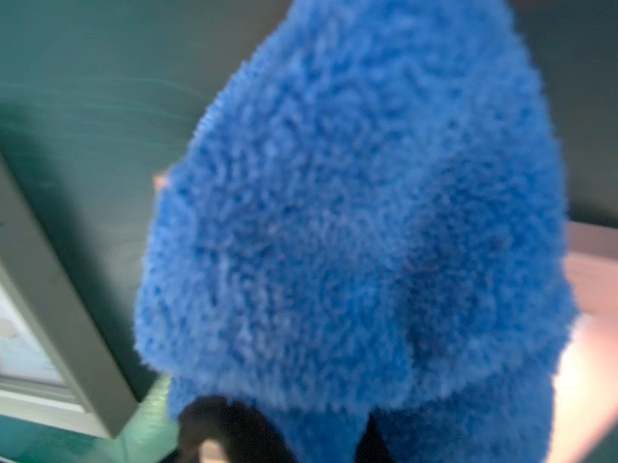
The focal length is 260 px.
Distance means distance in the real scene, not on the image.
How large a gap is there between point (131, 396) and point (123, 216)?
0.443 ft

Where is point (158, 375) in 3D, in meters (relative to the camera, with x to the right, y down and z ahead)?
(-0.094, 0.084, 0.161)

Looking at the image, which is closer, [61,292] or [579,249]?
[579,249]

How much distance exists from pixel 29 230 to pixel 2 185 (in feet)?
0.070

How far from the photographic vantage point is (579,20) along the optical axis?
63mm

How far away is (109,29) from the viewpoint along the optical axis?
0.087 m

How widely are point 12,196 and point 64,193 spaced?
0.029 meters

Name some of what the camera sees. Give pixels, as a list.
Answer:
- bunched blue plush cloth [359,240]

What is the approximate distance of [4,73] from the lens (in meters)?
0.101

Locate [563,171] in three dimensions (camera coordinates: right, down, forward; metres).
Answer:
(0.074, -0.016, 0.076)

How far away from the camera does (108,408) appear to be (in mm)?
167

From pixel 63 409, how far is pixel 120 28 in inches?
8.56

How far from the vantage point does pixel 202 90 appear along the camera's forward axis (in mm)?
88

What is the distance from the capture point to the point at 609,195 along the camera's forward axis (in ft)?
0.249

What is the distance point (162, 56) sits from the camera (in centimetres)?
8.7

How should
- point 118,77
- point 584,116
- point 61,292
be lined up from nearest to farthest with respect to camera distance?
point 584,116
point 118,77
point 61,292

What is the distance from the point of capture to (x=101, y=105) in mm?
98
